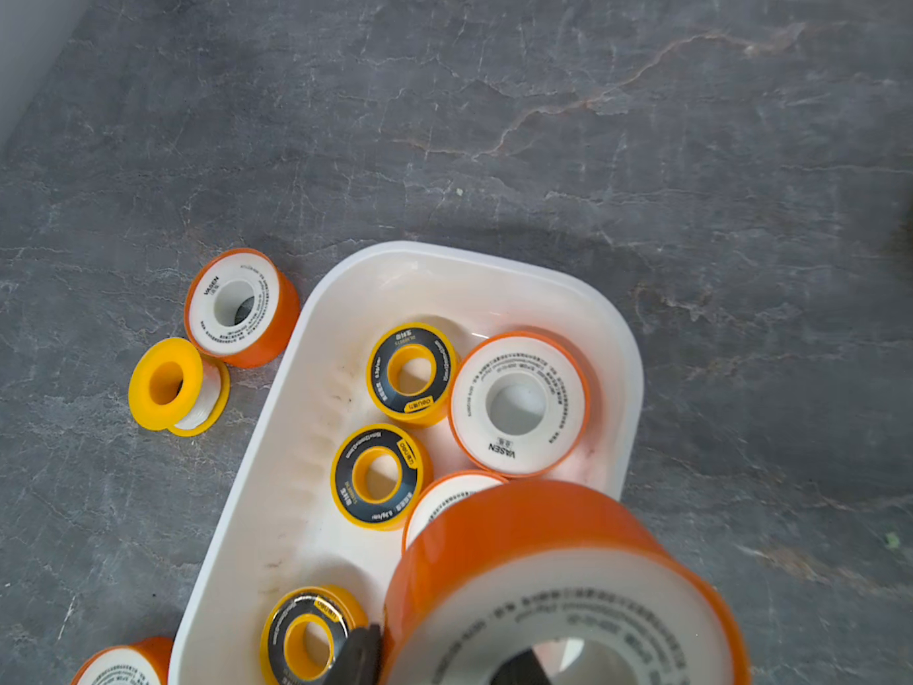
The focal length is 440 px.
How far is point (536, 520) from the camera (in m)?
0.079
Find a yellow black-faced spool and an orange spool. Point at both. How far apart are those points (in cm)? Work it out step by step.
Yellow black-faced spool: at (326, 606), depth ~ 23.0 cm
Orange spool: at (242, 306), depth ~ 31.3 cm
Gap in the image plane ~ 17.9 cm
Depth gap = 31.3 - 23.0 = 8.3 cm
Total distance = sqrt(gap in the image plane**2 + depth gap**2) = sqrt(17.9**2 + 8.3**2) = 19.7 cm
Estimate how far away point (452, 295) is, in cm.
24.2
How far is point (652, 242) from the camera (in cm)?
25.8
